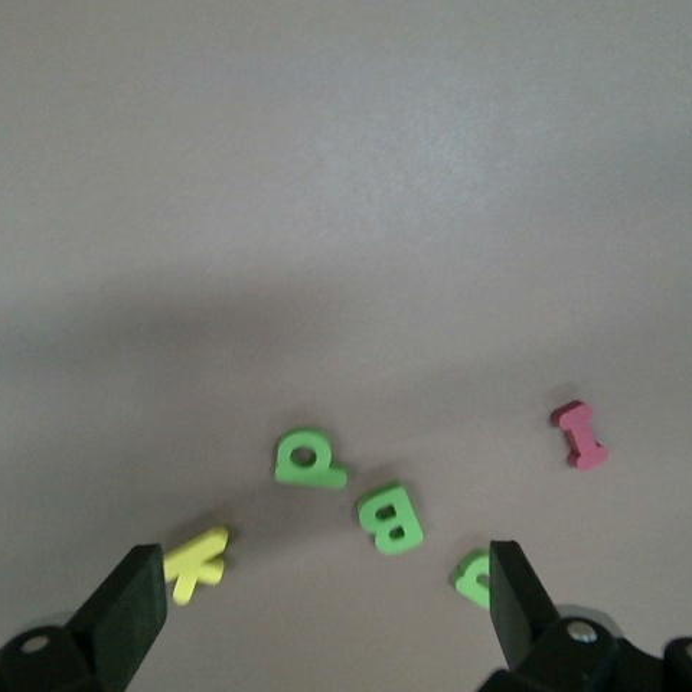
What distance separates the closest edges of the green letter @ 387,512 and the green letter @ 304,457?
1.3 cm
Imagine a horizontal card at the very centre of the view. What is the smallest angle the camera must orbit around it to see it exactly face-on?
12 deg
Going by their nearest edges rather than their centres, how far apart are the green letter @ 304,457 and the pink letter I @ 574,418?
9.9 cm
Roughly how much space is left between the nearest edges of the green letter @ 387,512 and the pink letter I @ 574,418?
7.6 cm
